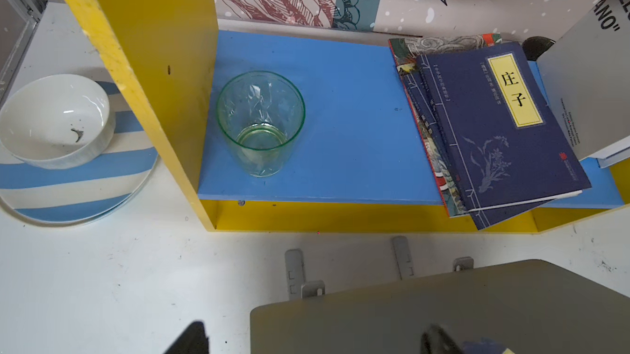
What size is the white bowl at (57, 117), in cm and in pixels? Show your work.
True span: about 12.1 cm
Opposite edges: (40, 78), (70, 167)
Span in the image = sqrt((70 - 40)^2 + (167 - 78)^2) = 94 px
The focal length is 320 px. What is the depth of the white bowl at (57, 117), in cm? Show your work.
Distance from the camera = focal length * true span / span in the image = 320 * 12.1 / 94 = 41.2 cm
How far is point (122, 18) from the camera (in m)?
0.14
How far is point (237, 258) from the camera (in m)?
0.42
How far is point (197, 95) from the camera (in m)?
0.29
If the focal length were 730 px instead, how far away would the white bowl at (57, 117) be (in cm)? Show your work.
Distance from the camera = focal length * true span / span in the image = 730 * 12.1 / 94 = 94.0 cm
